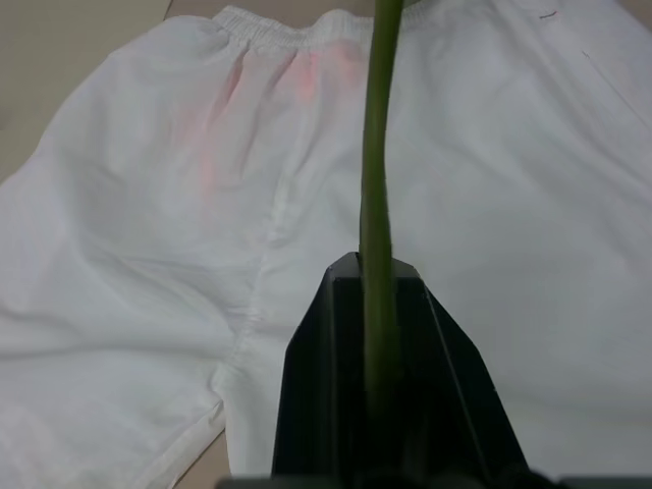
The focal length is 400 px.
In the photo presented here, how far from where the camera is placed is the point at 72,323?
24.3cm

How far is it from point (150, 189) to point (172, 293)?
80mm

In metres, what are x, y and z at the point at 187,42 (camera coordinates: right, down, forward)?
(-0.100, -0.149, 0.291)

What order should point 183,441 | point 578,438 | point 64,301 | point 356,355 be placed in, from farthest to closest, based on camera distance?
point 64,301 → point 183,441 → point 578,438 → point 356,355

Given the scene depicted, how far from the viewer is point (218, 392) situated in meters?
0.195

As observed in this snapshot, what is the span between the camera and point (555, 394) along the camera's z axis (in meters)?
0.162

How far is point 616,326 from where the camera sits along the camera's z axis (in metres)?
0.167

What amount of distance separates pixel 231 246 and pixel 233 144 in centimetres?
7.3

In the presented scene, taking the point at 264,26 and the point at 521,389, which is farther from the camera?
the point at 264,26

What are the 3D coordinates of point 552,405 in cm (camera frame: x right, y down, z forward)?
(9.2, 6.5, 16.1)

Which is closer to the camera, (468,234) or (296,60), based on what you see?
(468,234)

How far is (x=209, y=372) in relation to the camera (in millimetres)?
202

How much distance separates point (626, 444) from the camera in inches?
5.84

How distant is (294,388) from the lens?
0.061 m

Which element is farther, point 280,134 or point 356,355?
point 280,134

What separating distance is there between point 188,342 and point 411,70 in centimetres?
21.0

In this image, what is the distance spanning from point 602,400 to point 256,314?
6.25 inches

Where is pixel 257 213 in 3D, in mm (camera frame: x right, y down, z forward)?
(-40, -20, 240)

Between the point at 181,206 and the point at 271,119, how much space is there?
8.1 centimetres

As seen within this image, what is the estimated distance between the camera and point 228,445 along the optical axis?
0.605 ft

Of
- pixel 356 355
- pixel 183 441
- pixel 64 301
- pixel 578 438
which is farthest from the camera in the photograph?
pixel 64 301

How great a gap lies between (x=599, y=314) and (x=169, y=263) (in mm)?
225

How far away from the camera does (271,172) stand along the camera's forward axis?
0.815 feet
